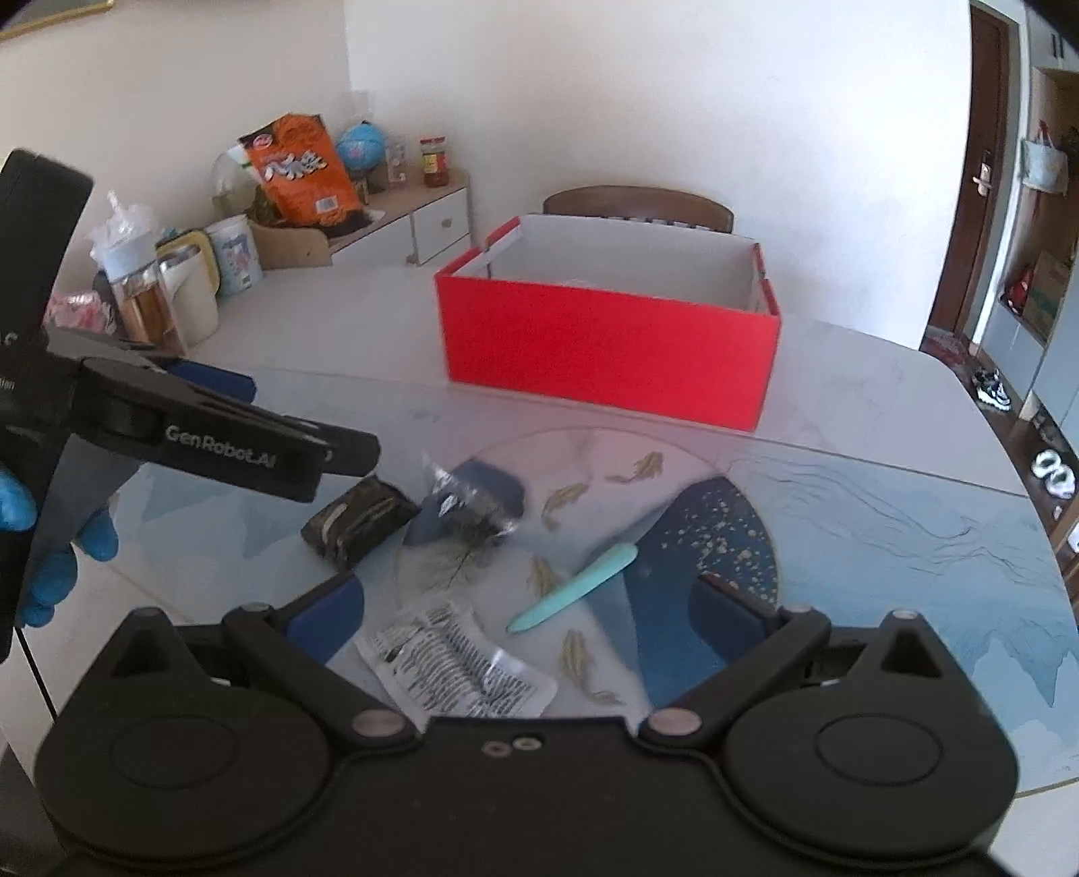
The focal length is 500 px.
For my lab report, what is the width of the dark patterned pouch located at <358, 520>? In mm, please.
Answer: roughly 41 mm
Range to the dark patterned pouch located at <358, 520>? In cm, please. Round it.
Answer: roughly 30 cm
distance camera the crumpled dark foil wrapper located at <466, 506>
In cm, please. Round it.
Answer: roughly 29 cm
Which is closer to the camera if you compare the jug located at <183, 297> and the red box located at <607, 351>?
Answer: the red box
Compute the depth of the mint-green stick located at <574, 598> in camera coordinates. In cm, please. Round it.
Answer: roughly 28 cm
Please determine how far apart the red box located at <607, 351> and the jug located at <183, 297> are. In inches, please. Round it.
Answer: roughly 23 in
